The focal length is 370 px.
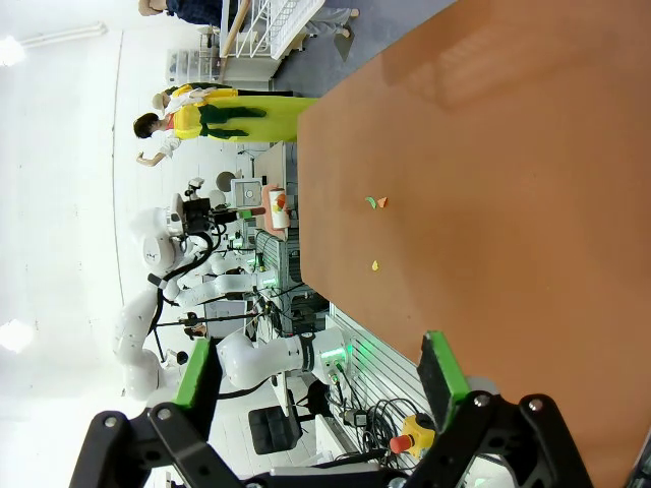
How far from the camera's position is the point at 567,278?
1.131 feet

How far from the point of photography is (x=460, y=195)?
1.702 feet

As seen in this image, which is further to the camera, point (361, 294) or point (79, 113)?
point (79, 113)

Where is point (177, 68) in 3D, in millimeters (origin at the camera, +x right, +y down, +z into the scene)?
(-1755, -2156, 3736)

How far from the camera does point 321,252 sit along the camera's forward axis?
1.194 meters

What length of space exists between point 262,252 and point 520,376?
240.5 centimetres

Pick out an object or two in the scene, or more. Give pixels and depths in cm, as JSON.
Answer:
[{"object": "table", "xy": [509, 151], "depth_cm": 41.5}]

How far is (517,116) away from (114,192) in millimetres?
4310

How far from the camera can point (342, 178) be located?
976 millimetres

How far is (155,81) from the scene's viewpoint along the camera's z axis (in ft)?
12.161

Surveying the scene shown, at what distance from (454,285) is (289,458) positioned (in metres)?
3.275

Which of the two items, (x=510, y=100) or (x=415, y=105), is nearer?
(x=510, y=100)

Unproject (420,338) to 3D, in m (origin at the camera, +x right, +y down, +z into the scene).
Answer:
(0.174, 0.160, 0.653)

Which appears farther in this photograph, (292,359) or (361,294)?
(292,359)

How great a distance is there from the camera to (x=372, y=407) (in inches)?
39.63

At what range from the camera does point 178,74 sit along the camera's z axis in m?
3.756

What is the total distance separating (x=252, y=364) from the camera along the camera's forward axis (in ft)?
3.430

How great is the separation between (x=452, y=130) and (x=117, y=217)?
4.177 m
